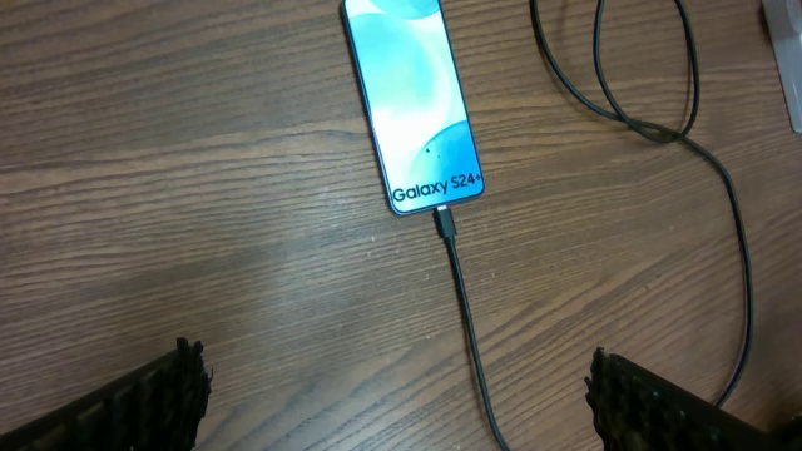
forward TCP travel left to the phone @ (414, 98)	0.231 m
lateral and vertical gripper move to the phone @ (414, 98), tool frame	right 0.009 m / up 0.026 m
